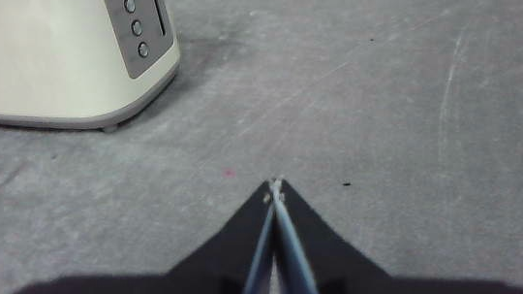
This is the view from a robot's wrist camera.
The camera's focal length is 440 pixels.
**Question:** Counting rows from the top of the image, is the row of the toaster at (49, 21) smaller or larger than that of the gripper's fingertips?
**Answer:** Smaller.

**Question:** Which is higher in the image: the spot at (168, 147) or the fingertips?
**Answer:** The spot at (168, 147).

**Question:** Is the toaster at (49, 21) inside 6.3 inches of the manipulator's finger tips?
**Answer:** No.

